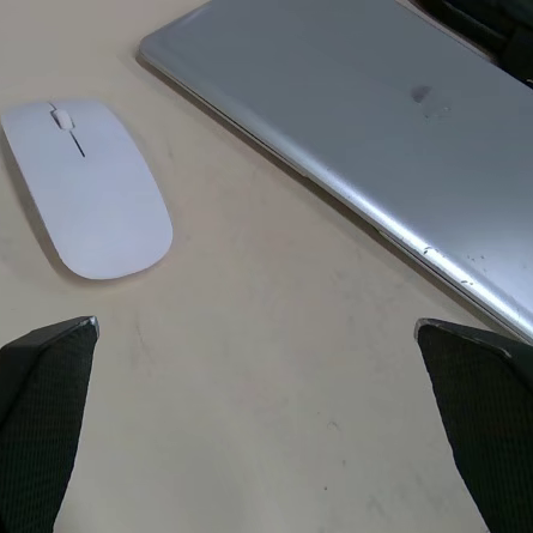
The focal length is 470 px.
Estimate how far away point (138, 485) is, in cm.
15.5
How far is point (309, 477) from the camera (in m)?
0.17
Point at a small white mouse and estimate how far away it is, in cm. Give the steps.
Location: (96, 194)
Edges: (36, 207), (143, 160)
Size in the image = sqrt((143 - 36)^2 + (207 - 160)^2) = 117 px
Actual size: about 5.7 cm
Depth = focal length * actual size / size in the image = 470 * 5.7 / 117 = 22.9 cm
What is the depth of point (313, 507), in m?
0.17
